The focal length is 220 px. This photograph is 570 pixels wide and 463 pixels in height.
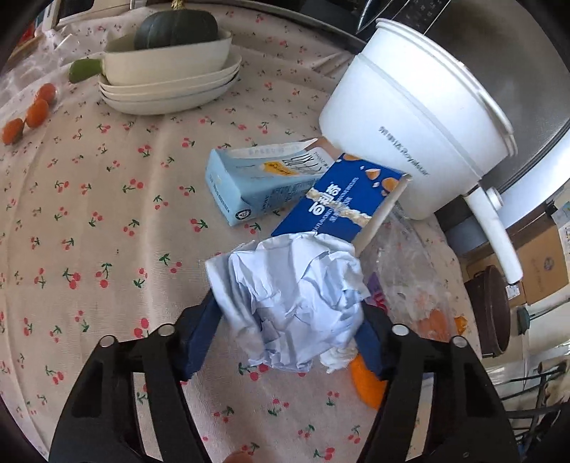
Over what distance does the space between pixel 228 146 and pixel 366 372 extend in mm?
217

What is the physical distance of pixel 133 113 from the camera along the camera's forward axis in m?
0.158

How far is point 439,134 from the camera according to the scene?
0.144 meters

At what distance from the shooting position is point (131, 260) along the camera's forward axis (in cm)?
12.0

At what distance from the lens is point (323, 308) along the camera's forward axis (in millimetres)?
85

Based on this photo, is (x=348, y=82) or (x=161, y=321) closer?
(x=161, y=321)

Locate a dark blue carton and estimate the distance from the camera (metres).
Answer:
(342, 203), 0.141 metres

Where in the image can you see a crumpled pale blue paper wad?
(296, 303)

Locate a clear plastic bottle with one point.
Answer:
(403, 271)

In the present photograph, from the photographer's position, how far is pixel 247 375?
0.109 metres

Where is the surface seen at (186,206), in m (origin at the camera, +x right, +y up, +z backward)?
(-0.070, 0.019, -0.146)

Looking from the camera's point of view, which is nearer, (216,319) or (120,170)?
(216,319)

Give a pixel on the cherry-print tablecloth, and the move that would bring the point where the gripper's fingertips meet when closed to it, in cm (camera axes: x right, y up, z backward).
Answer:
[107, 214], offset (-13.1, 4.8, 0.7)

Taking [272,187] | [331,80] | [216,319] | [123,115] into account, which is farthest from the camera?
[331,80]

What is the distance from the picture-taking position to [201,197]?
0.155 m

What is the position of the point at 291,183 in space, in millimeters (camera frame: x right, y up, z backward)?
(5, 33, -149)

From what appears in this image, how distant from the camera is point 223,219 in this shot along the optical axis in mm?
154

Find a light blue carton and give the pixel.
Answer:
[257,182]

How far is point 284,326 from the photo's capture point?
9.1 centimetres

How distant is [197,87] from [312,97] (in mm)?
207

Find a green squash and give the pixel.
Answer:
[177, 30]

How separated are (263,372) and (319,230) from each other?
96mm

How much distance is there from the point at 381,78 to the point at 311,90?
0.180 metres
